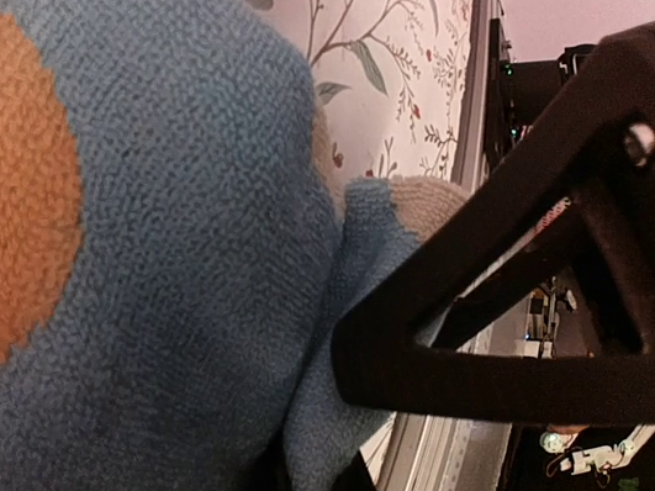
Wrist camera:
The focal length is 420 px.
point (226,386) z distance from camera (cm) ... 7.3
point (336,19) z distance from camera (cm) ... 12.4
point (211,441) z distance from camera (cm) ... 7.1
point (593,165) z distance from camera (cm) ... 6.4
